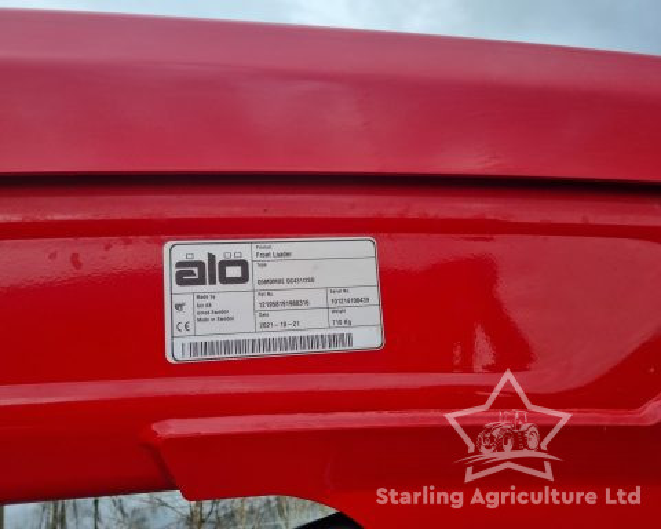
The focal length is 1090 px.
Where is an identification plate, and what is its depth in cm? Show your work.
Location: (271, 296)
Opposite edges: (167, 302), (379, 294)
Size in the image = sqrt((379 - 167)**2 + (302 - 294)**2) = 212 px
Actual size ~ 9.9 cm
Distance = focal length * actual size / size in the image = 1090 * 9.9 / 212 = 50.9 cm
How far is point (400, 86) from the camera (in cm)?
52.7
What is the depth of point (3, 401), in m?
0.486
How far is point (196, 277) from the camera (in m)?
0.504
